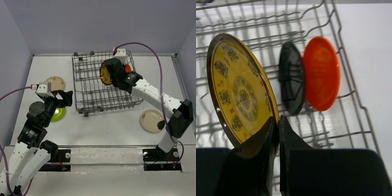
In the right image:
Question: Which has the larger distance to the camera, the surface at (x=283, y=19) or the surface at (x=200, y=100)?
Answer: The surface at (x=283, y=19)

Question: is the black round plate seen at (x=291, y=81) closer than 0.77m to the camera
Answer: Yes

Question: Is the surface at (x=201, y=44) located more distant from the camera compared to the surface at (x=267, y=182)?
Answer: Yes

